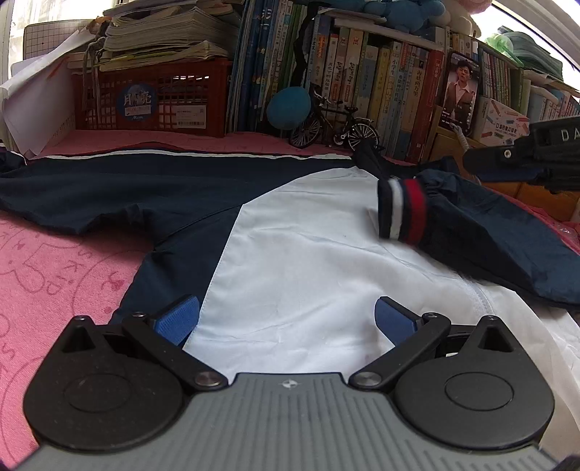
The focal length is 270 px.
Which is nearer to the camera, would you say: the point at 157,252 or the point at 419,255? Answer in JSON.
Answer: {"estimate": "point at 157,252"}
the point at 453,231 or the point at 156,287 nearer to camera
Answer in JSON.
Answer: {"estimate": "point at 156,287"}
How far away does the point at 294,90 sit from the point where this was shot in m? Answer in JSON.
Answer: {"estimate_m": 0.393}
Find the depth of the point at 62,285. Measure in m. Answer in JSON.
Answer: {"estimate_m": 0.141}
